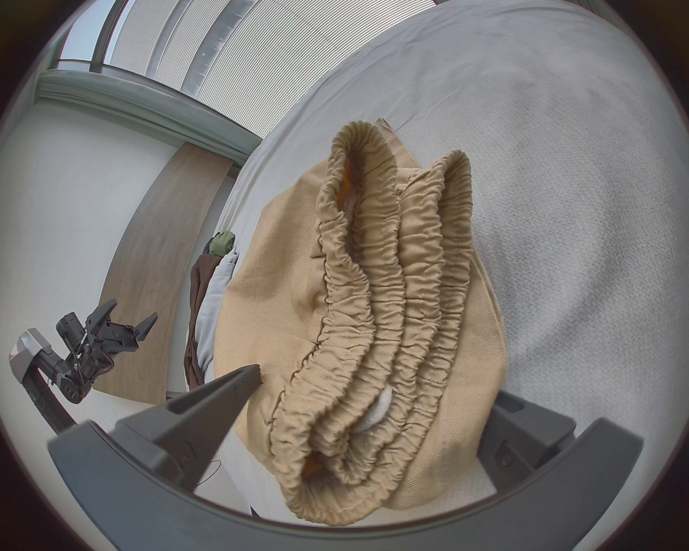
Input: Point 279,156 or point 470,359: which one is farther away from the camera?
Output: point 279,156
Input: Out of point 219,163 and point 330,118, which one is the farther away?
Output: point 219,163
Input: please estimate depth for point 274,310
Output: 5.4 inches
